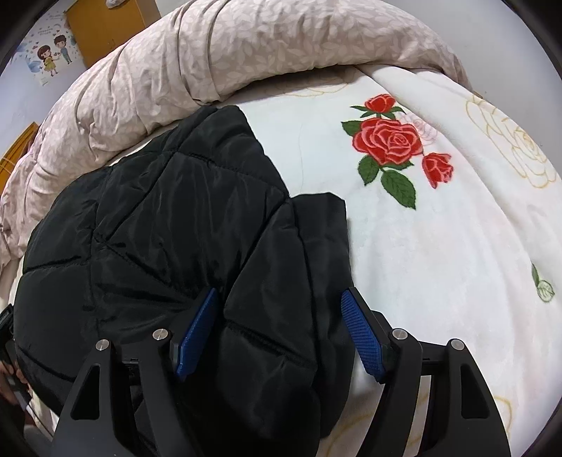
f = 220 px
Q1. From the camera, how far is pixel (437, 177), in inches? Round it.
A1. 7 inches

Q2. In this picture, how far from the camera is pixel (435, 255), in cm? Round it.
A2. 14 centimetres

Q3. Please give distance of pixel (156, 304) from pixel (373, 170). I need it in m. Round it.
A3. 0.22 metres

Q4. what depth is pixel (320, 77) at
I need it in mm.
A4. 334 millimetres

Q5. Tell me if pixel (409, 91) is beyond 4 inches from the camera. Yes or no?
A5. yes

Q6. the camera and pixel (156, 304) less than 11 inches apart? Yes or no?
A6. yes

